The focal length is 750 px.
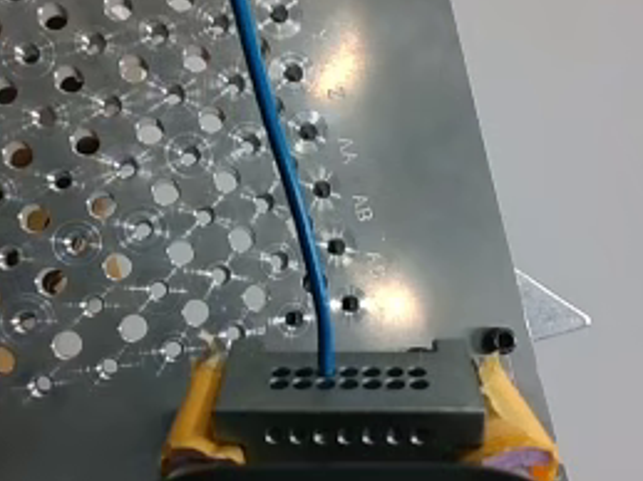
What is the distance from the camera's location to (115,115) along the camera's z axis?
23.9cm

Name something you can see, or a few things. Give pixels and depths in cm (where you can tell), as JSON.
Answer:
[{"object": "blue cable", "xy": [286, 147]}, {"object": "black connector", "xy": [351, 397], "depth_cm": 11.0}]

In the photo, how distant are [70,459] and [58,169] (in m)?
0.089

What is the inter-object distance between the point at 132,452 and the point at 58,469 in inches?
0.87

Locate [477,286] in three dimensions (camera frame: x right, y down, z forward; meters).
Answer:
(0.055, 0.016, 0.260)

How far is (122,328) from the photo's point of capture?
0.233 metres

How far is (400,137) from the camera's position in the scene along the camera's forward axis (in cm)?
25.9

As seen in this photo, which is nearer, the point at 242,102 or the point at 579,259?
the point at 242,102

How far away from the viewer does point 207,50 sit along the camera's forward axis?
247 mm

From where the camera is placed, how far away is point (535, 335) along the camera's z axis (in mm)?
279

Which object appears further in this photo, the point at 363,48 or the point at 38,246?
the point at 363,48

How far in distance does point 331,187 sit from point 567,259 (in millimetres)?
107

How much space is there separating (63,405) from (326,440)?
0.473 feet

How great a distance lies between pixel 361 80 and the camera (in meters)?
0.258

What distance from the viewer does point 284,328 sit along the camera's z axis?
244 millimetres

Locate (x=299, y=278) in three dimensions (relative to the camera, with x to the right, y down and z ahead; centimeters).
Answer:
(-0.7, 1.3, 24.7)

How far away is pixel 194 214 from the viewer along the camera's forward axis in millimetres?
242

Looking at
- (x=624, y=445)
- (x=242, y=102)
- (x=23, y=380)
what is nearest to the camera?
(x=23, y=380)
